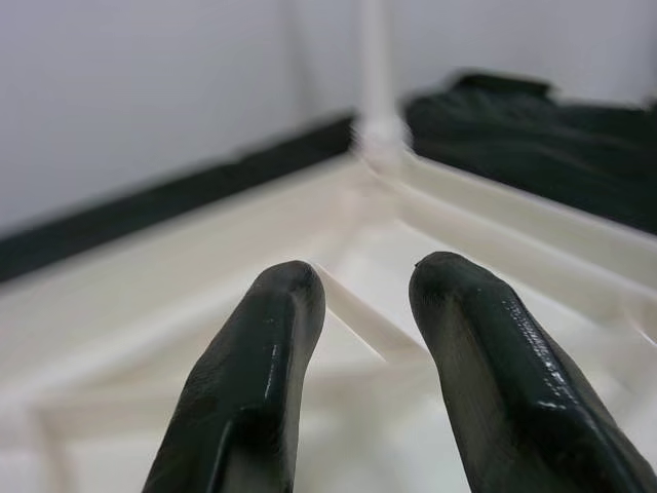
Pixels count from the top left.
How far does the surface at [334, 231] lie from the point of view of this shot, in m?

0.351 m

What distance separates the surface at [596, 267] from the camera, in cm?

26.8 cm

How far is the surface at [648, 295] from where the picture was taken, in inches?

9.6 in

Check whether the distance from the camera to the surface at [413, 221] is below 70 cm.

Yep

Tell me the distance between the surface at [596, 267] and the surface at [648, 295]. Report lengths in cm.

3.2 cm

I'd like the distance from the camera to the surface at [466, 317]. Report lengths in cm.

7.0 cm

